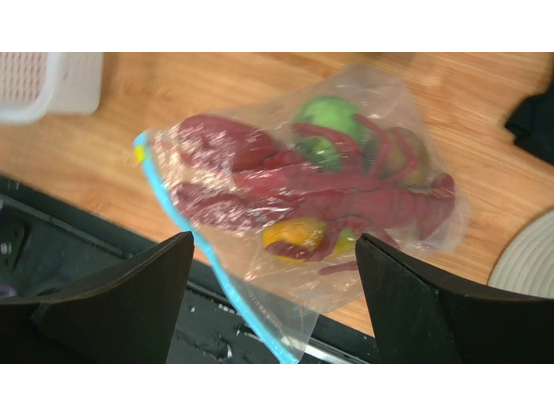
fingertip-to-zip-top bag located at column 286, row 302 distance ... 6.0 inches
